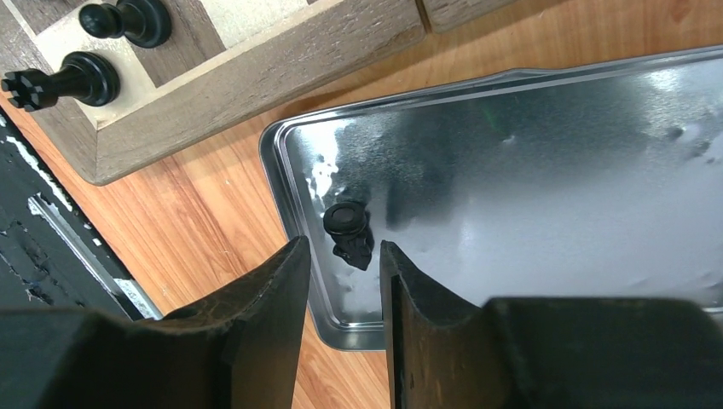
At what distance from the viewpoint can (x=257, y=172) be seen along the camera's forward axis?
16.1 centimetres

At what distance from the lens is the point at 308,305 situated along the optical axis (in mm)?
181

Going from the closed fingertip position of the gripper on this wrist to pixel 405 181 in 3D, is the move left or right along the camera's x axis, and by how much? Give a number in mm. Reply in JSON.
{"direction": "right", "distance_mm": 25}

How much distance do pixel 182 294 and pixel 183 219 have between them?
0.169ft

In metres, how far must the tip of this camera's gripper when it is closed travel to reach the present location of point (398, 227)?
0.03

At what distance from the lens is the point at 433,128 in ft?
0.45

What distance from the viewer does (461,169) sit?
0.14 metres

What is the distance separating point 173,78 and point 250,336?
0.09 metres

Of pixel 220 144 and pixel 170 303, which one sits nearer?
pixel 220 144

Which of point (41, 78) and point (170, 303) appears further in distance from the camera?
point (170, 303)

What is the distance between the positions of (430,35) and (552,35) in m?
0.04

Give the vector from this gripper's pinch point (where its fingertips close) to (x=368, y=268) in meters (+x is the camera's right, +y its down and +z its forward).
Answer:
(0.011, 0.013, 0.024)

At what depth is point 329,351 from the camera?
0.678 feet

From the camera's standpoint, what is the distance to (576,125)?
0.13 m

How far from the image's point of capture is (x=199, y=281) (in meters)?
0.20

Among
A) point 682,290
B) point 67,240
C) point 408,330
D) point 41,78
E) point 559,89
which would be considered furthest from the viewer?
point 67,240

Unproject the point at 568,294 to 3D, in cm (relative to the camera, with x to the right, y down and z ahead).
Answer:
(9.4, 4.1, 16.3)

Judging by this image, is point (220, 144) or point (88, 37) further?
point (220, 144)

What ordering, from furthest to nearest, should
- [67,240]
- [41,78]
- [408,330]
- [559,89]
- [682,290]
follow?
[67,240], [682,290], [559,89], [41,78], [408,330]

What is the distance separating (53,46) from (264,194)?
0.09 meters

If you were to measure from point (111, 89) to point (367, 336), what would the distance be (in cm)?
15.2

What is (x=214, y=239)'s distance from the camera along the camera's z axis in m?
0.18

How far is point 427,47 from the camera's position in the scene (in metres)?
0.13

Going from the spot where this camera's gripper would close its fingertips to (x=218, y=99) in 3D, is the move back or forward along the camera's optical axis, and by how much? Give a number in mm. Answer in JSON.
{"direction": "back", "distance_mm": 28}

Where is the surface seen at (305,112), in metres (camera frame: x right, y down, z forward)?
(-0.020, -0.034, 0.138)

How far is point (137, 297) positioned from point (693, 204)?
0.892 ft

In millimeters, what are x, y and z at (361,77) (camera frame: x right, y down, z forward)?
(1, -46, 135)
